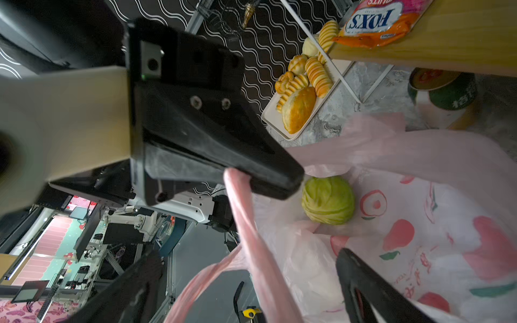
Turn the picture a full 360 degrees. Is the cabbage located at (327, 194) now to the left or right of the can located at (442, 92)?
left
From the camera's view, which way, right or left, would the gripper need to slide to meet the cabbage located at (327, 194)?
right
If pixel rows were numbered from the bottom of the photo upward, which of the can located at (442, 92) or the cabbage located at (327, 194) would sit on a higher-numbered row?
the can
